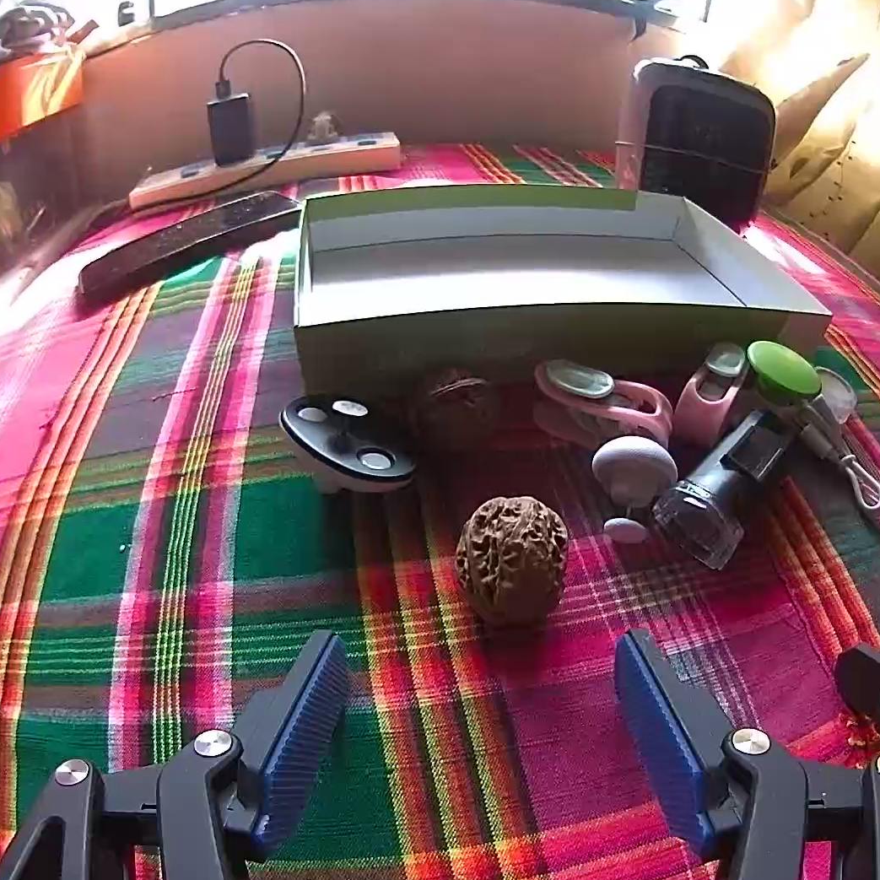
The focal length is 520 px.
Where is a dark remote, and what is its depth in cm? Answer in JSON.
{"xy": [189, 241], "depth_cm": 25.9}
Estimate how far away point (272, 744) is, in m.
0.074
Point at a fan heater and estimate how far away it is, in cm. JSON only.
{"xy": [700, 134], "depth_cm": 26.6}
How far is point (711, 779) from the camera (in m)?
0.066
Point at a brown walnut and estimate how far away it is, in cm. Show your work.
Position in the image: (513, 559)
Edge pixels: (512, 497), (512, 627)
Size in pixels = 627 - 497 = 130 px
Physical size ≈ 3.1 cm
Depth = focal length · physical size / size in pixels = 520 · 3.1 / 130 = 12.4 cm
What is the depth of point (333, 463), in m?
0.133
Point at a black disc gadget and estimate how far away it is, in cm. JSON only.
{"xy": [348, 443], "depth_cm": 14.2}
